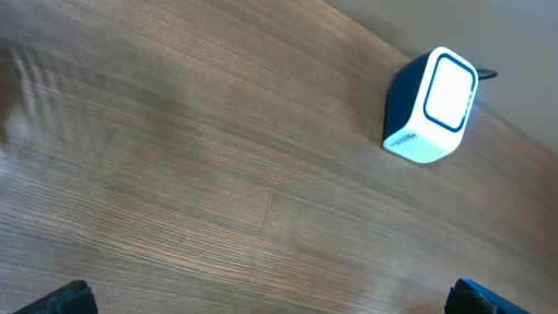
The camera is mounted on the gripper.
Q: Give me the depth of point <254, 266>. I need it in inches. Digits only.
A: 13.4
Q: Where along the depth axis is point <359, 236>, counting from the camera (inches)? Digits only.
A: 16.2
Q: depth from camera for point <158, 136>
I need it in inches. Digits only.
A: 13.0
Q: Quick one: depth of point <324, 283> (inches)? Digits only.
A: 14.7
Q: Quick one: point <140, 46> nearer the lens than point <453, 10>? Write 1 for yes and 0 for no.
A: 1
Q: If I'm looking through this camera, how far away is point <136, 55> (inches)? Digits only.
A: 13.4
